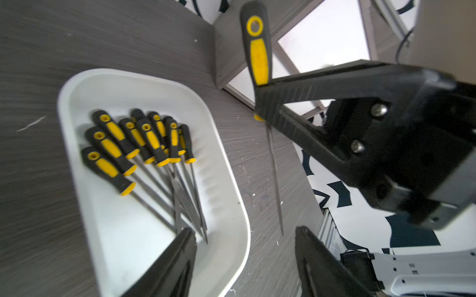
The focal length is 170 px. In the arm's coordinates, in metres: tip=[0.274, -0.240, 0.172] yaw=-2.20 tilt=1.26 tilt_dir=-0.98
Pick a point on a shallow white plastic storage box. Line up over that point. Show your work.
Shallow white plastic storage box: at (64, 108)
Where the gripper would land: (137, 254)
Gap right in the picture ≈ -0.108 m
Gap up in the picture ≈ 0.084 m
Picture right, in the arm's axes = (cos(yaw), sin(yaw)) = (cos(-2.20), sin(-2.20)) = (-0.589, -0.808)
Picture up, in the arm's axes = (-sin(yaw), cos(yaw)) = (0.808, -0.589)
Move = gap right × picture right + gap up × picture up = -0.108 × (-0.589, -0.808) + 0.084 × (0.808, -0.589) = (0.131, 0.038) m
Goal = tip + move = (0.274, -0.240) + (0.131, 0.038) = (0.405, -0.202) m
Length of the move = √(0.131² + 0.038²) = 0.136 m
Already lined up (within 0.02 m)? 0.136 ≥ 0.02, so no
